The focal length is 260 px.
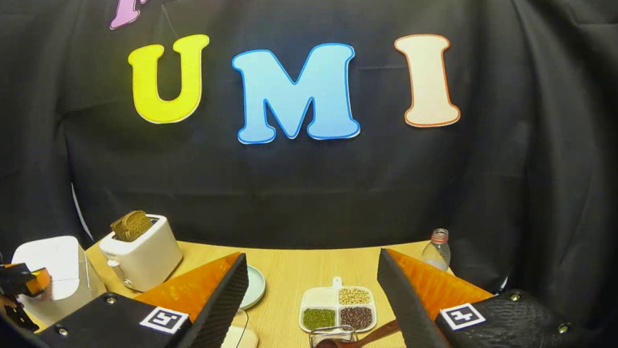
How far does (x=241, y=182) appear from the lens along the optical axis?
727 mm

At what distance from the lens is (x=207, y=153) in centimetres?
71.2

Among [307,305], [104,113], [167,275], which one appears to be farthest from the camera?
[104,113]

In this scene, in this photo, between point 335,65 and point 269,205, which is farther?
point 269,205

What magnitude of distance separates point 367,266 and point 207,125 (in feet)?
2.04

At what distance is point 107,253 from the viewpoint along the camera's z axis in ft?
1.40

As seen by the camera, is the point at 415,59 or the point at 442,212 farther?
the point at 442,212

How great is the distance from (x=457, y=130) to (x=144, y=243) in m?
0.89

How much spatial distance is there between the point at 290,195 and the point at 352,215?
0.627 feet

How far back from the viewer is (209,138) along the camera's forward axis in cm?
70.0

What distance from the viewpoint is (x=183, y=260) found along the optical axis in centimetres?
65.7

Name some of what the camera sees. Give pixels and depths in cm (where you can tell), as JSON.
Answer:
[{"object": "cooker", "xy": [57, 270]}, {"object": "white toaster", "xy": [141, 251], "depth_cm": 47.4}, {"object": "small bottle", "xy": [434, 248], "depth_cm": 40.3}]

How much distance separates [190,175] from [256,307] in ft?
1.57

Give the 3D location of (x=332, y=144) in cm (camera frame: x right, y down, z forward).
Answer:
(6.5, -9.1, 68.1)

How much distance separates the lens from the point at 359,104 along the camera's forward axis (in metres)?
0.65

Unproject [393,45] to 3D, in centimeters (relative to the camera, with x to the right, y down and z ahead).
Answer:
(23.9, -40.1, 59.9)

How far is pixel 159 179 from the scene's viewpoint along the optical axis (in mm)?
743

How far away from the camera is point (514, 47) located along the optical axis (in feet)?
1.65
